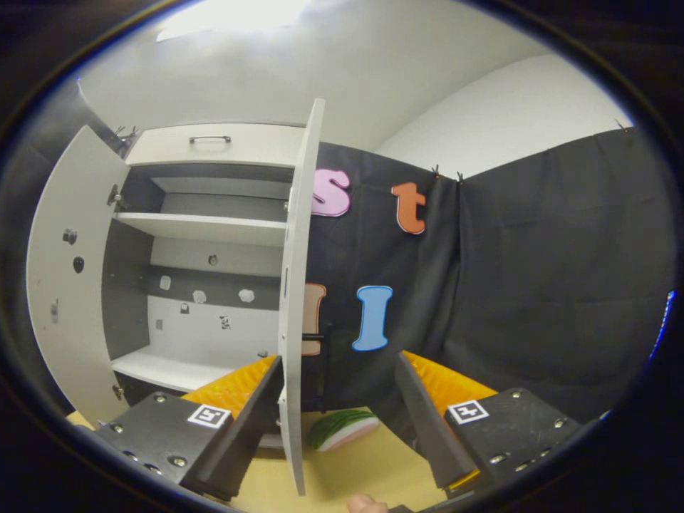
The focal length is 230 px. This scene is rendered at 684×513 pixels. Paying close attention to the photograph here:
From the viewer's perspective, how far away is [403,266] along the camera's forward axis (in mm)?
922

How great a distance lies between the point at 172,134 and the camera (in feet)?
1.336

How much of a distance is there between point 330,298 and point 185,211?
2.120 feet

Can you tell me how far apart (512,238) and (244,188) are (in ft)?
3.243

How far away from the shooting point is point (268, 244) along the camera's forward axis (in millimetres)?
711

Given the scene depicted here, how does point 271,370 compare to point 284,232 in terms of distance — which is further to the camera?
point 284,232

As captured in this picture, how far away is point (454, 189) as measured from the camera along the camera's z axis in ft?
3.387

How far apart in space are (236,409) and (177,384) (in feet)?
1.970

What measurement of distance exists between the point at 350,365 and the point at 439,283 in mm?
547

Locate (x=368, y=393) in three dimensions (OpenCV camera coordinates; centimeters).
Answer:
(12.5, 69.8, 85.0)

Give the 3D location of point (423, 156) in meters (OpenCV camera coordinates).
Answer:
(0.632, -0.878, 1.529)

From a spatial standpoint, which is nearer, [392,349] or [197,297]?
[197,297]

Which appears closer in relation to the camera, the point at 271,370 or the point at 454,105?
the point at 271,370

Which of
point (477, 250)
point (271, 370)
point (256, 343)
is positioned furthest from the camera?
point (477, 250)

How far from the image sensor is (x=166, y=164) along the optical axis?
1.333 feet

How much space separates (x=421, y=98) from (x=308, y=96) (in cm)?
94.4

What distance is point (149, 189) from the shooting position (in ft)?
1.642

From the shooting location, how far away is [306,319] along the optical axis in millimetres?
806

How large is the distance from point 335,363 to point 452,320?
55.8cm

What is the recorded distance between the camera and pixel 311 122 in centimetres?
25.7

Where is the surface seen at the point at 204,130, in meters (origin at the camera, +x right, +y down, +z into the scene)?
(-0.363, -0.386, 0.437)

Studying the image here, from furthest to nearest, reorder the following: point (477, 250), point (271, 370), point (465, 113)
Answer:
point (465, 113), point (477, 250), point (271, 370)

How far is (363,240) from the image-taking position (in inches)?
34.93
